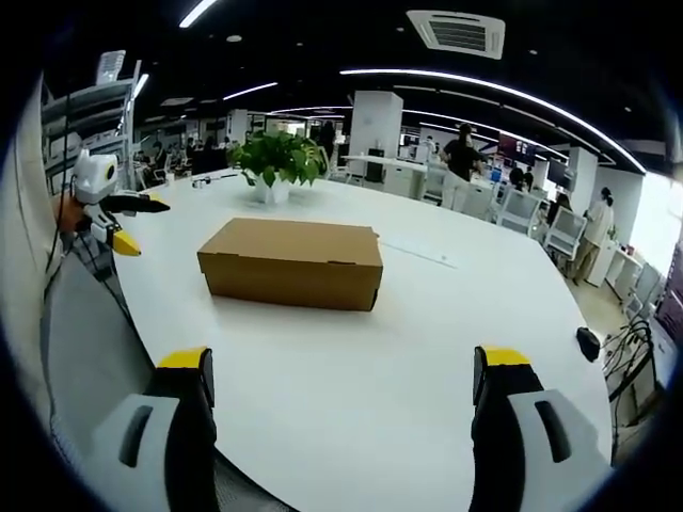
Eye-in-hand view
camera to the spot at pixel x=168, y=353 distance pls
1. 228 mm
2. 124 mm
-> 1
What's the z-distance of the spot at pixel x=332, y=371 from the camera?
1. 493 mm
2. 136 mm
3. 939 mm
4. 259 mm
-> 4
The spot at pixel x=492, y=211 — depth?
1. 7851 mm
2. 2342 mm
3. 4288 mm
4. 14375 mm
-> 2
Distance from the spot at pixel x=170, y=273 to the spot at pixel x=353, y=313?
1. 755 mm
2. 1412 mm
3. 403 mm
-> 3
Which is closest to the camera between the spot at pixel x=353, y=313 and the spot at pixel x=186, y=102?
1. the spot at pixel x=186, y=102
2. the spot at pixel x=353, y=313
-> 2
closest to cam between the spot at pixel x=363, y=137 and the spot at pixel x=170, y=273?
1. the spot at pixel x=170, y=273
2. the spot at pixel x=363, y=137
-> 1
